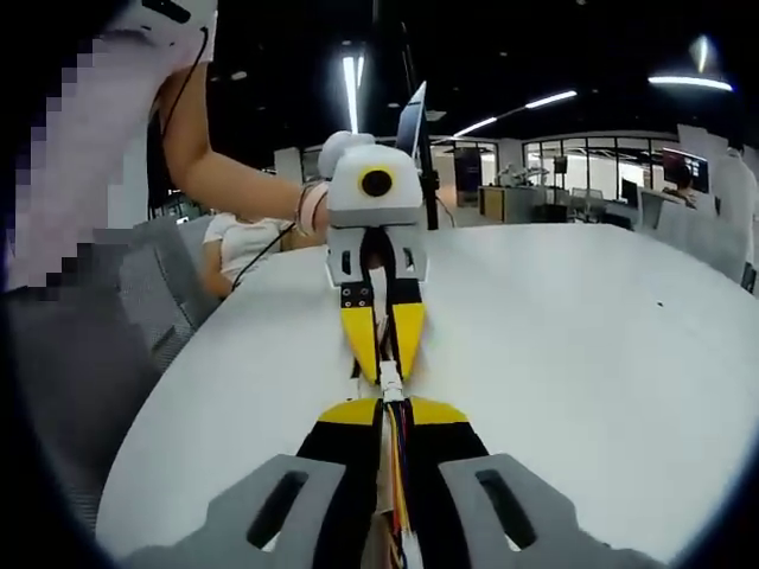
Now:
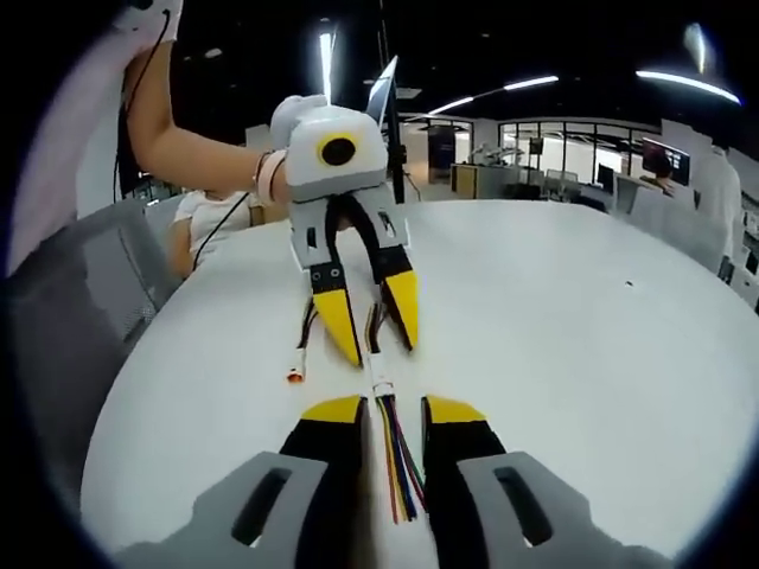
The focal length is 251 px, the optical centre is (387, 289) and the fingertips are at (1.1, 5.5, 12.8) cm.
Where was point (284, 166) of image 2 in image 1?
[326, 198]
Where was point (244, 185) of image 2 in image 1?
[285, 215]
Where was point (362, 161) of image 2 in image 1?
[397, 195]
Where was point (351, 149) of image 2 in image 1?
[388, 182]
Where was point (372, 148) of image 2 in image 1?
[407, 183]
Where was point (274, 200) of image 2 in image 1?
[315, 231]
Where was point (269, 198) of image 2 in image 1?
[311, 229]
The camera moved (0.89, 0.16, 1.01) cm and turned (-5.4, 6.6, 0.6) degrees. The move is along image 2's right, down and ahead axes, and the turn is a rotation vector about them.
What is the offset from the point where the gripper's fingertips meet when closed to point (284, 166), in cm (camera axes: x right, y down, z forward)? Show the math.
In image 1: (326, 198)
Lens distortion: too large to triangulate
Depth by eye ≈ 19.9 cm
Right of the camera ≈ -9.7 cm
Down from the camera ≈ -11.5 cm
Offset = (right, down, depth) − fingertips = (-9.7, -11.5, 19.9) − (1.1, 5.5, 12.8) = (-10.8, -17.0, 7.1) cm
Between the fingers? no
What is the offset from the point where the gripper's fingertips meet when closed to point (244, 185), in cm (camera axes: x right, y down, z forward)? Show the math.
In image 1: (285, 215)
Lens distortion: too large to triangulate
Depth by eye ≈ 22.5 cm
Right of the camera ≈ -15.6 cm
Down from the camera ≈ -11.4 cm
Offset = (right, down, depth) − fingertips = (-15.6, -11.4, 22.5) − (1.1, 5.5, 12.8) = (-16.7, -16.9, 9.7) cm
Between the fingers? no
